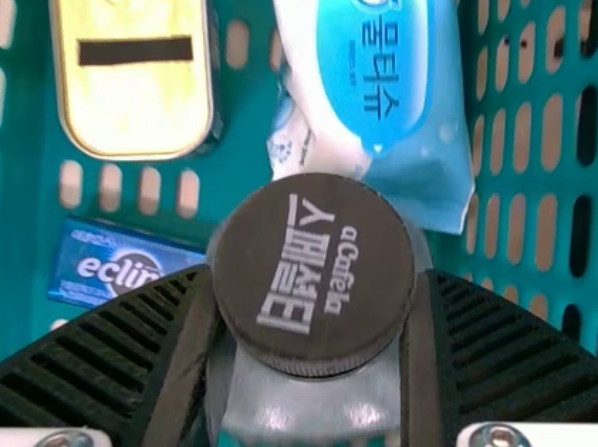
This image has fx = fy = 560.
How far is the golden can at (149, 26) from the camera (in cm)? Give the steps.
True span ~ 5.9 cm
Endpoints: (53, 35), (215, 21)
Apparent span = sqrt((215 - 53)**2 + (35 - 21)**2) = 163 px
Distance from the camera = focal length * true span / apparent span = 560 * 5.9 / 163 = 20.3 cm
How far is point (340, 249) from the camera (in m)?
0.110
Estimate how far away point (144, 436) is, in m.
0.077
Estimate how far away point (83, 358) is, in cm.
9.4
